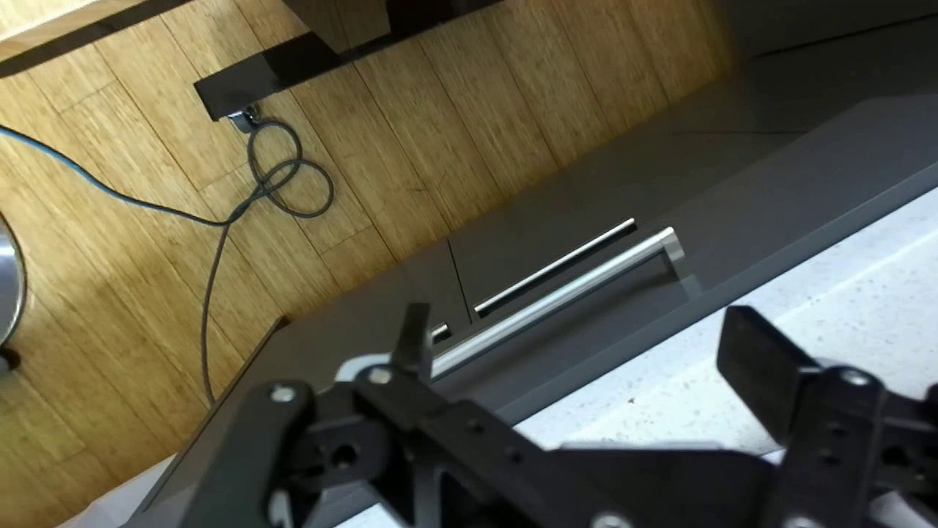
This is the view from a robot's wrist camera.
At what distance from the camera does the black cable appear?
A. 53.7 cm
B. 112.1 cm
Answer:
B
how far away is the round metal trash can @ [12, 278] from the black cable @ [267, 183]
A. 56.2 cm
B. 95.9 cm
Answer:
A
